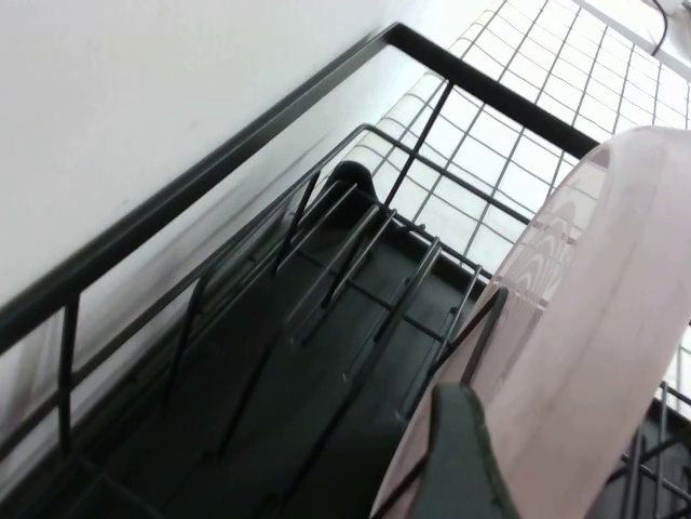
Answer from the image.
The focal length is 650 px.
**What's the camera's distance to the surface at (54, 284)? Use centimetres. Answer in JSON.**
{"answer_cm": 16.5}

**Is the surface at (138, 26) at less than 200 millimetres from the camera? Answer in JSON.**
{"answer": true}

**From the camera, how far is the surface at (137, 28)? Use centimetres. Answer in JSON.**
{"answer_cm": 14.6}

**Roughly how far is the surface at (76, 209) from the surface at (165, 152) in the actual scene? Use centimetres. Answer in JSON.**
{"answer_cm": 3.5}

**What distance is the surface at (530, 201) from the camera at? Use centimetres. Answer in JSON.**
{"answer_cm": 49.8}

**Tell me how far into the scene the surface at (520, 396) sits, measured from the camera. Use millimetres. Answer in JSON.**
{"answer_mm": 138}

